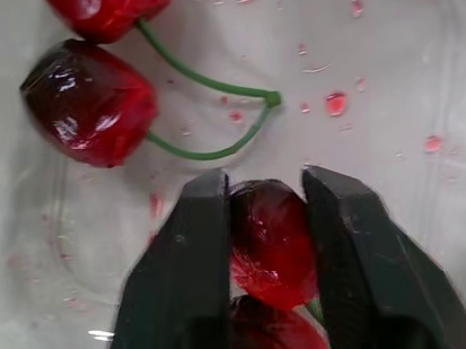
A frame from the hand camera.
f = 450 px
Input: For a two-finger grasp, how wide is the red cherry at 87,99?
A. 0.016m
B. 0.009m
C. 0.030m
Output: C
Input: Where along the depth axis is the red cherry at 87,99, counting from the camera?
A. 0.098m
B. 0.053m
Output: A
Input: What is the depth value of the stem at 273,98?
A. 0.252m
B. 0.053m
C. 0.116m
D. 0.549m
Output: C
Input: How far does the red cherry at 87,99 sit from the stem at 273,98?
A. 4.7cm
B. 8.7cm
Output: A
